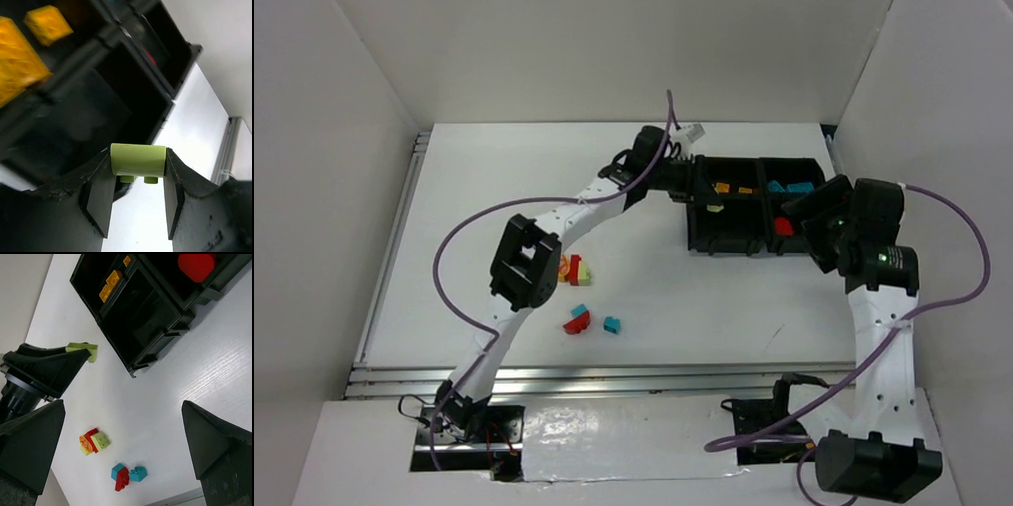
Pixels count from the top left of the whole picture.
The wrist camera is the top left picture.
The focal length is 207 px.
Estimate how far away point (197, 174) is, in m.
0.09
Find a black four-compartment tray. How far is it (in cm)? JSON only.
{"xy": [92, 50], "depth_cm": 20.5}
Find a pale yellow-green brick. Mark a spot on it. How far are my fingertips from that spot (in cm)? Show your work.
Where the fingertips would meet: pixel (139, 151), depth ~ 14.9 cm
Pale yellow-green brick: pixel (138, 159), depth ~ 12.6 cm
Forward = object depth - fingertip depth = 12.6 - 14.9 = -2.3 cm
Right of the fingertips ~ 0.0 cm
Down from the fingertips ~ 0.3 cm
Straight-line distance = sqrt(forward**2 + right**2 + down**2) = sqrt((-2.3)**2 + 0.0**2 + 0.3**2) = 2.3 cm
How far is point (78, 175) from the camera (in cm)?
8.9
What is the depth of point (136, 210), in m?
0.32
